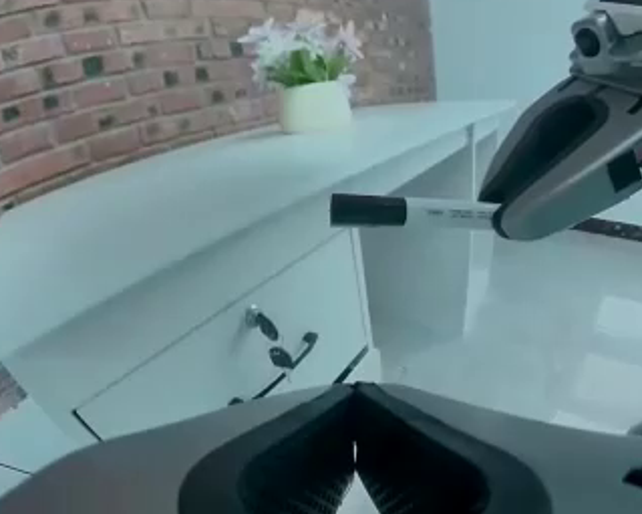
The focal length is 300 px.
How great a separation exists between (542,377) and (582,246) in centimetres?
90.0

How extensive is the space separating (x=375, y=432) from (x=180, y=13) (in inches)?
36.18

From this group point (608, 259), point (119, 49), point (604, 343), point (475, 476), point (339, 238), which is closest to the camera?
point (475, 476)

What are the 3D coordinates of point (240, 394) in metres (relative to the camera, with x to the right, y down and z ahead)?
(-0.077, 0.130, 0.277)

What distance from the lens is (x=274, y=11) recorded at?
2.550ft

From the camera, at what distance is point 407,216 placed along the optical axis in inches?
5.77

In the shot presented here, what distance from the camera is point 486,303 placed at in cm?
105.2

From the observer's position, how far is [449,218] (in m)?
0.146

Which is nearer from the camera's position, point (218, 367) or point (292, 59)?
point (218, 367)

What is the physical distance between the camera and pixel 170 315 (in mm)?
208

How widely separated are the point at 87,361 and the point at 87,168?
23.84 inches

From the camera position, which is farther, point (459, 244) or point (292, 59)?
point (459, 244)

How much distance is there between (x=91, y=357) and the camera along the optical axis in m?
0.172

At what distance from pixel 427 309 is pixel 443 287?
11.4 centimetres

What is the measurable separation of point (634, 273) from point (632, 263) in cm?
9.1

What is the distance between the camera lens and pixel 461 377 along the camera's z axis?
81.4 cm

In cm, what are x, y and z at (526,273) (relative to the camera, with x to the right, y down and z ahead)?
(88.4, 8.6, 114.2)

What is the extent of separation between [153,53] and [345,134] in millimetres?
560

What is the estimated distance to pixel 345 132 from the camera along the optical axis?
1.439ft

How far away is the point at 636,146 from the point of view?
85mm

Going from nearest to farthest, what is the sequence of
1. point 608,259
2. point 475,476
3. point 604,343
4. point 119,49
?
point 475,476 < point 119,49 < point 604,343 < point 608,259

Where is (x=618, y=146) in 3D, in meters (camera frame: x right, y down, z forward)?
(0.130, -0.047, 0.091)
